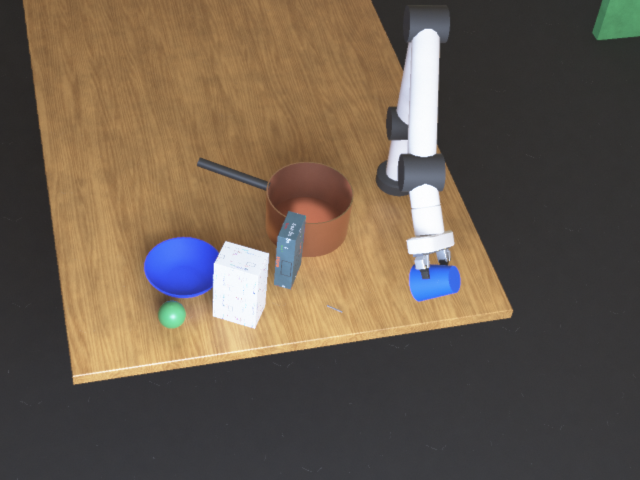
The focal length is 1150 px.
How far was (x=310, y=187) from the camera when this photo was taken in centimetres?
275.4

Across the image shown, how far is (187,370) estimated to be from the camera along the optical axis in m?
3.193

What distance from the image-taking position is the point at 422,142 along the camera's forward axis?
238.1cm

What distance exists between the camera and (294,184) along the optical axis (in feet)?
8.986

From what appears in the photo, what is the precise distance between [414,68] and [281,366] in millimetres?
1113

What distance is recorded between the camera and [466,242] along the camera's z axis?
2.723 m

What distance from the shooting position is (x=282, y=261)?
2.521 metres

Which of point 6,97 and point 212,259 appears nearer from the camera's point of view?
point 212,259

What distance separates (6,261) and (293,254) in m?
1.258

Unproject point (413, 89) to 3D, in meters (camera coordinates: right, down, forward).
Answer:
(0.196, -0.316, 2.421)

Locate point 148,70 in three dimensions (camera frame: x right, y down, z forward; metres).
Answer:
(-0.454, -0.449, 3.053)

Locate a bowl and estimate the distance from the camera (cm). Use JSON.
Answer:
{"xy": [181, 267], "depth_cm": 259.4}

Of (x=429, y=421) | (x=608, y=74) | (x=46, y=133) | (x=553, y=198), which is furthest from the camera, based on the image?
(x=608, y=74)

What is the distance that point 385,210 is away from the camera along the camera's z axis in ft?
9.098

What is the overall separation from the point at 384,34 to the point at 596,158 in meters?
1.064

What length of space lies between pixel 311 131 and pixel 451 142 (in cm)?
108.4

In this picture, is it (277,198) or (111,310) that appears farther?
(277,198)

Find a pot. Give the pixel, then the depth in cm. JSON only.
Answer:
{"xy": [304, 197], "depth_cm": 277.5}

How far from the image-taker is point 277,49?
3157 mm
